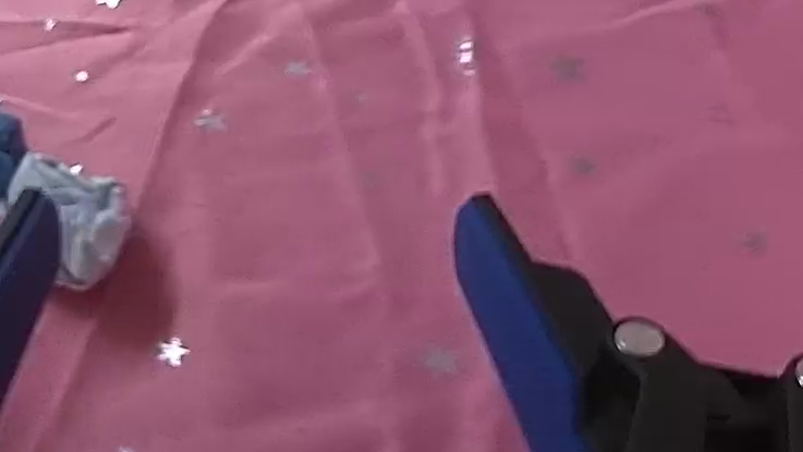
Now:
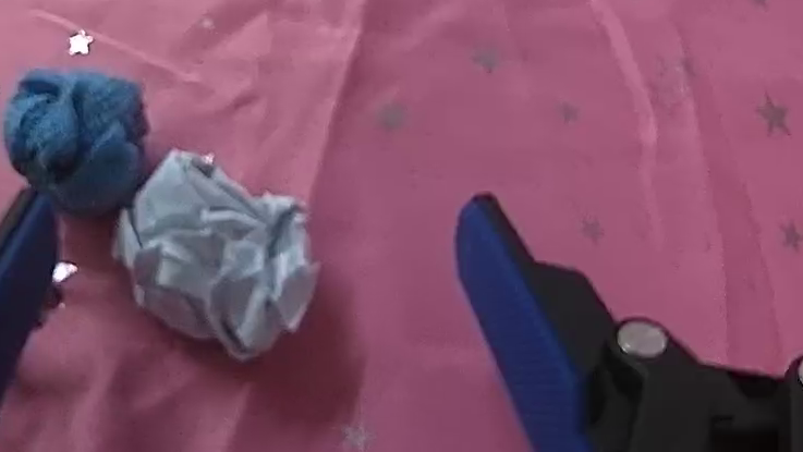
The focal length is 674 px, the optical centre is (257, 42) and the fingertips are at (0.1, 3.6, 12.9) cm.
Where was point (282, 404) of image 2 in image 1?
[116, 330]
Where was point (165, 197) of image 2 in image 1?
[21, 183]
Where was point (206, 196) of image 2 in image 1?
[48, 179]
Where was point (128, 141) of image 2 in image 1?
[0, 150]
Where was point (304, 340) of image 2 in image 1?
[128, 279]
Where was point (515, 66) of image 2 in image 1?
[319, 69]
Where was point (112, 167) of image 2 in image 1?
out of view
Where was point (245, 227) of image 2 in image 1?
[76, 197]
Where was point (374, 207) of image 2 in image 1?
[194, 187]
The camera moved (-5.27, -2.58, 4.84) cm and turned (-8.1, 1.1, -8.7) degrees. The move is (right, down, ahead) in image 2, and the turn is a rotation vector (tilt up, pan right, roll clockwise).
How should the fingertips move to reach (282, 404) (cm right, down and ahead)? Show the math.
Match in image 1: (116, 330)
Lens distortion: too large to triangulate
Estimated depth ≈ 11.7 cm
Right of the camera ≈ 0.5 cm
Down from the camera ≈ 7.0 cm
From the fingertips = (right, down, depth) - fingertips = (0.5, 7.0, 11.7) - (0.1, 3.6, 12.9) = (0.4, 3.4, -1.2) cm
Is that point where the fingertips would close? no
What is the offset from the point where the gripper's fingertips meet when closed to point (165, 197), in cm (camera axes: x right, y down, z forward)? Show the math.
Match in image 1: (21, 183)
Lens distortion: too large to triangulate
Estimated depth ≈ 12.6 cm
Right of the camera = (x - centre x) · depth / focal length = (165 - 257) · 12.6 / 674 = -1.7 cm
Down from the camera = (y - centre y) · depth / focal length = (197 - 42) · 12.6 / 674 = 2.9 cm
From the fingertips = (right, down, depth) - fingertips = (-1.7, 2.9, 12.6) - (0.1, 3.6, 12.9) = (-1.8, -0.7, -0.3) cm
Is that point where the fingertips would close? yes
